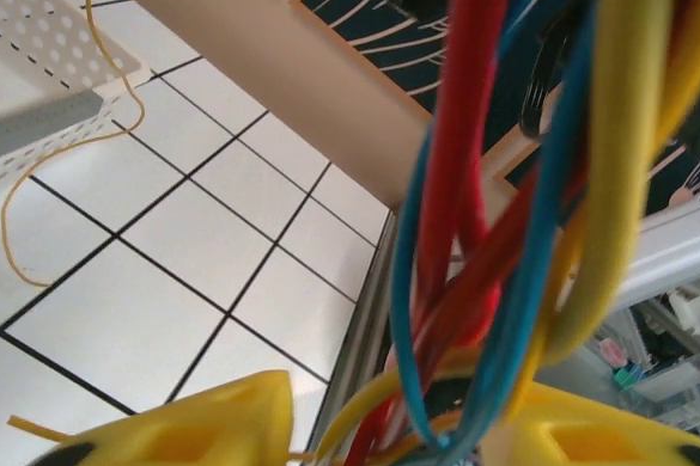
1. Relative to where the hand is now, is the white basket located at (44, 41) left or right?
left
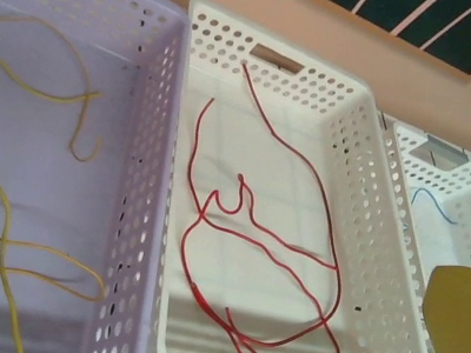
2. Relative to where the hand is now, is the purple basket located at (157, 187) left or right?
left
